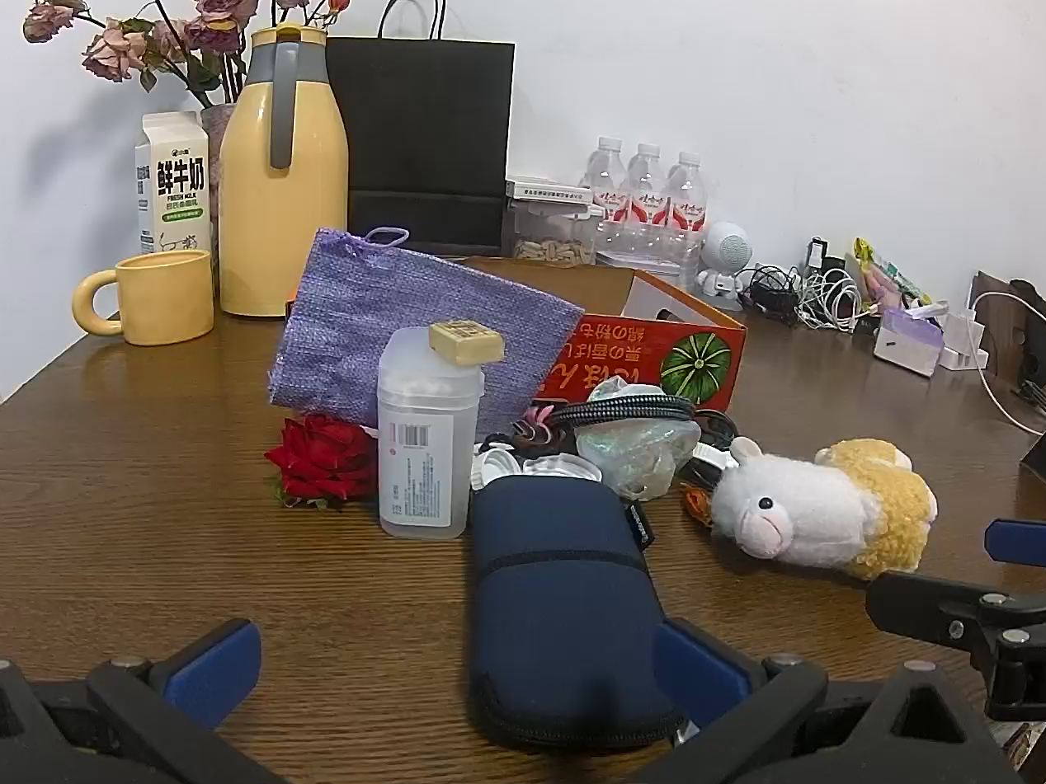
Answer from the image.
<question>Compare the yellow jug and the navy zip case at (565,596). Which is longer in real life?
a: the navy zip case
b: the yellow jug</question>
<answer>b</answer>
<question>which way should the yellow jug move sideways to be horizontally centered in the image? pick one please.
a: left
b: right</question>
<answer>b</answer>
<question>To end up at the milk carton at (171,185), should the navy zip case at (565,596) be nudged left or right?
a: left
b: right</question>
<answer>a</answer>
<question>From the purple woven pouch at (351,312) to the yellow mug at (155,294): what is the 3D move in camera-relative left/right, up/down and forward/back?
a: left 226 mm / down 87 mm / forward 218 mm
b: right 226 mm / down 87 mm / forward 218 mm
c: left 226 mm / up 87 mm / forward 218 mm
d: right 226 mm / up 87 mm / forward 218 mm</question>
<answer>c</answer>
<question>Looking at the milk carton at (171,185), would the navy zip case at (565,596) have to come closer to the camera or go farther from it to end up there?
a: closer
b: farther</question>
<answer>b</answer>
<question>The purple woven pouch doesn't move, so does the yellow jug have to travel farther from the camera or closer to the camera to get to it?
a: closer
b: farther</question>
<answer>a</answer>
